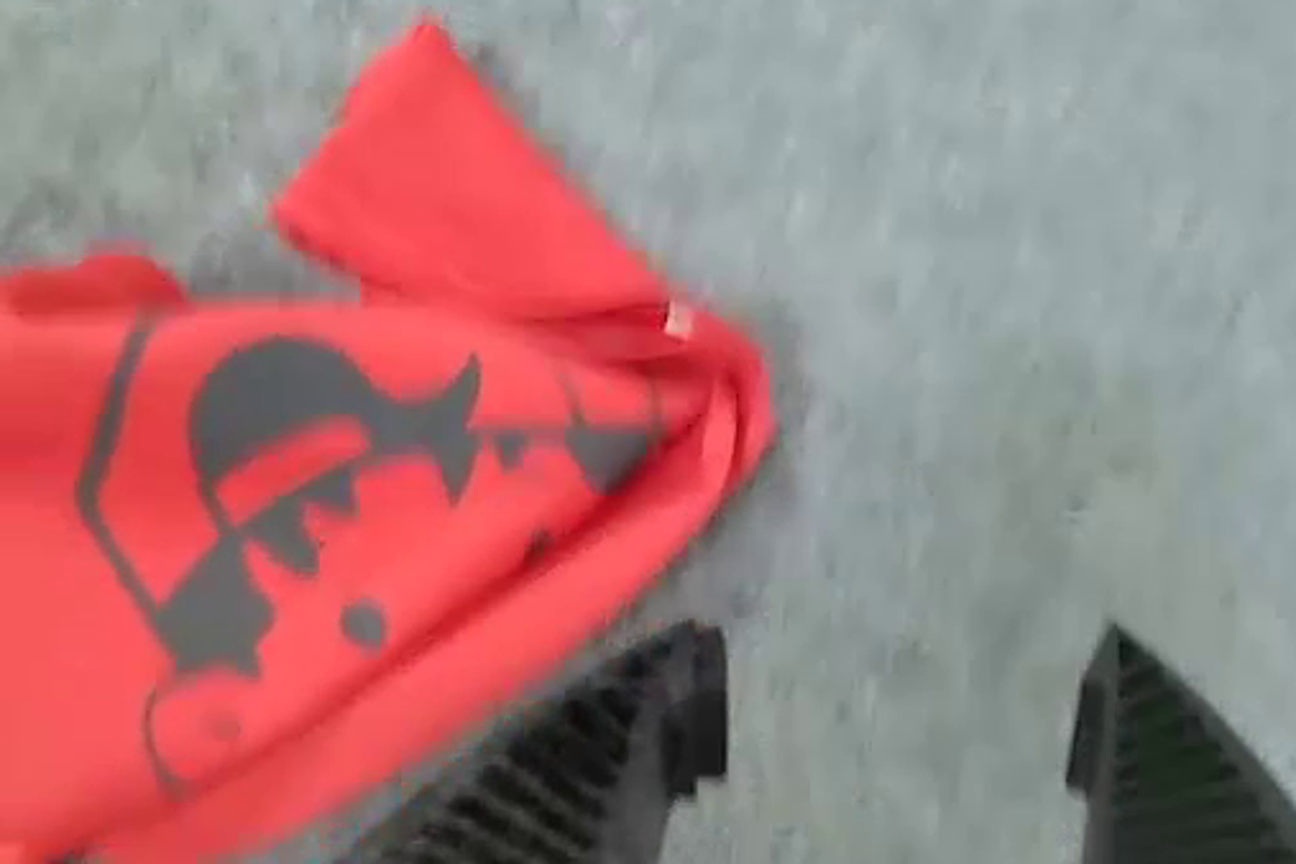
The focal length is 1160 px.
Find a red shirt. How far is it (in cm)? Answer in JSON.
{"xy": [323, 522], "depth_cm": 24.5}
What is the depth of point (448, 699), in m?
0.260
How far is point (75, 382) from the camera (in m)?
0.217
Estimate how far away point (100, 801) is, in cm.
22.7
